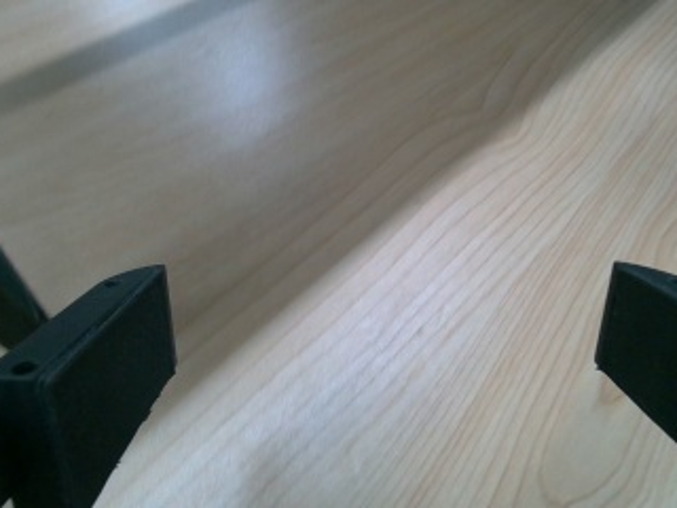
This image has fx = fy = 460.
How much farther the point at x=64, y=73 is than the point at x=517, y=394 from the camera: 10.2 cm.
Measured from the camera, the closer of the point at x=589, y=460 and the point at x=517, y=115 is the point at x=589, y=460.
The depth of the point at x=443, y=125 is 27.0 cm.
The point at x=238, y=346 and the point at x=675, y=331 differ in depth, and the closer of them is the point at x=675, y=331.
